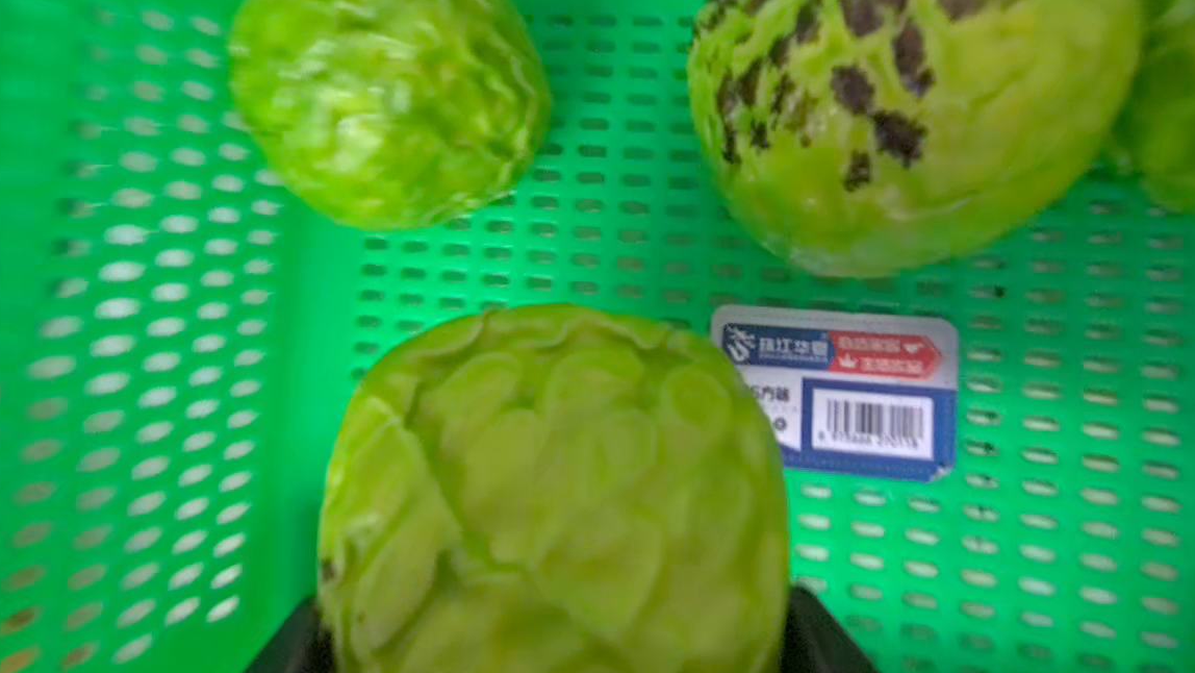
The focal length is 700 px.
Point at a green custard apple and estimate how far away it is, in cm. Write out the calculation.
Pixel: (551, 523)
Endpoints: (320, 549), (785, 598)
Size in the image = √((785 − 320)² + (598 − 549)²) = 468 px
Physical size ≈ 5.4 cm
Distance = focal length × physical size ÷ size in the image = 700 × 5.4 ÷ 468 = 8.1 cm
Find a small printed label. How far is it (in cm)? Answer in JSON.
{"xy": [849, 379], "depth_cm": 16.4}
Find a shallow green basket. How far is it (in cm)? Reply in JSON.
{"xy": [86, 331], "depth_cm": 14.0}
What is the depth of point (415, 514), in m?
0.08
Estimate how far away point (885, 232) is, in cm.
11.7
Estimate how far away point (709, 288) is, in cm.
17.2
